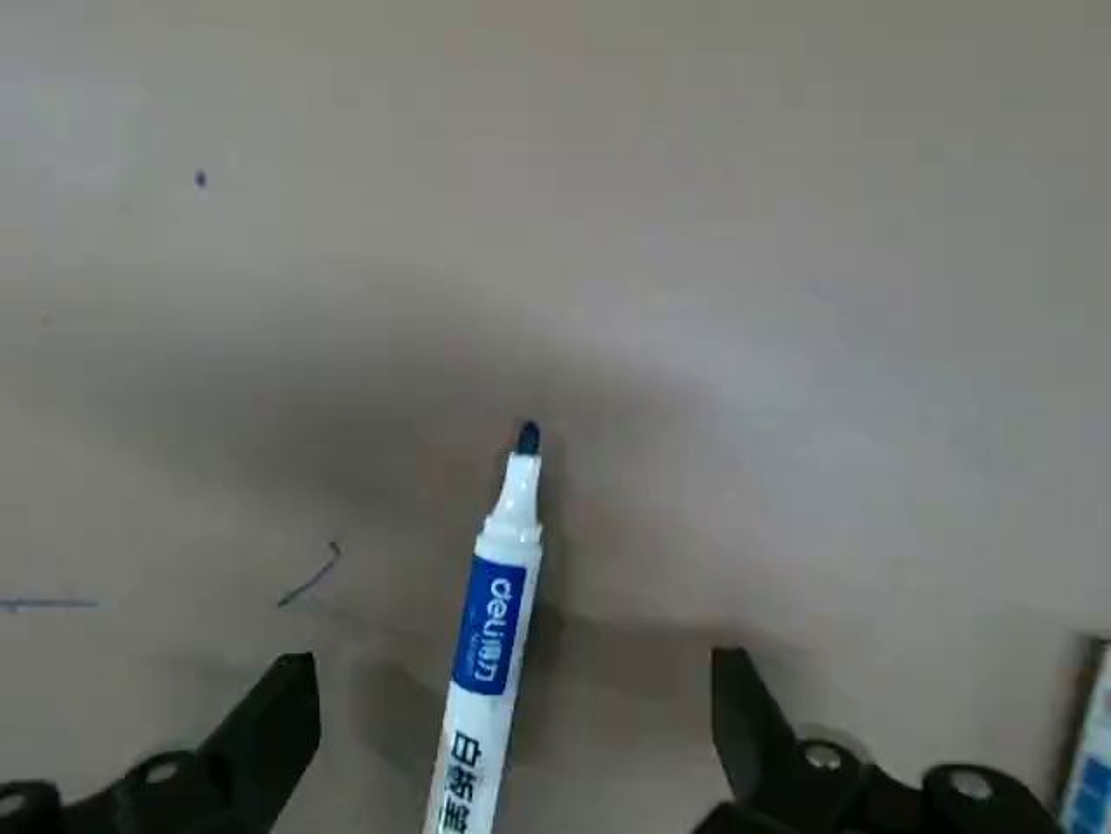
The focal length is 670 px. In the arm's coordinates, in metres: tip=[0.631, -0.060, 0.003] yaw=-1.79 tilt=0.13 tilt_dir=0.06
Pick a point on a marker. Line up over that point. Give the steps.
Marker: at (493, 615)
Where the gripper would land: (521, 655)
Gap right in the image ≈ -0.005 m
Gap up in the image ≈ 0.013 m
Image right, in the arm's axes = (cos(yaw), sin(yaw)) = (cos(-1.79), sin(-1.79)) = (-0.217, -0.976)
Image up, in the arm's axes = (-sin(yaw), cos(yaw)) = (0.976, -0.217)
Move = gap right × image right + gap up × image up = -0.005 × (-0.217, -0.976) + 0.013 × (0.976, -0.217) = (0.014, 0.002) m
Goal = tip + move = (0.631, -0.060) + (0.014, 0.002) = (0.645, -0.058) m
Length of the move = √(0.014² + 0.002²) = 0.014 m
Lined up already (within 0.02 m)? 0.014 < 0.02, so yes
